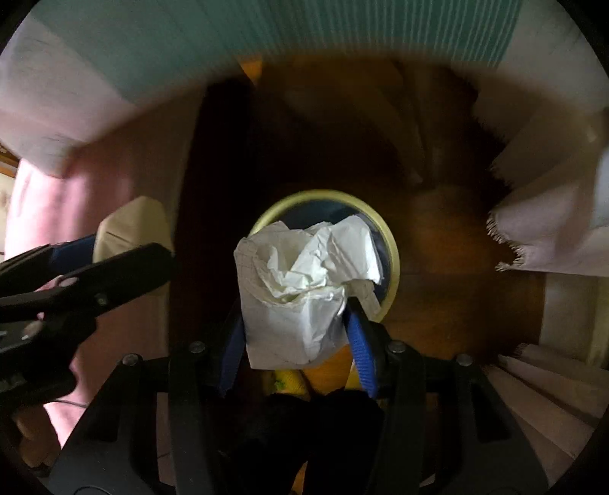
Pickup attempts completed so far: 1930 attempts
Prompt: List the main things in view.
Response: gripper, white paper, round container, hanging cloth, wooden floor

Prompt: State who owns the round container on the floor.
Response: The photo can't tell me who owns the container.

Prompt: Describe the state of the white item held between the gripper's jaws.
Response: crumpled

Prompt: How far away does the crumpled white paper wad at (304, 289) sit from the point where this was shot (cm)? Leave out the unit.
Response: 9.5

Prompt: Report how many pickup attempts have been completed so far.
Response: So far, 1930 pickup attempts have been completed.

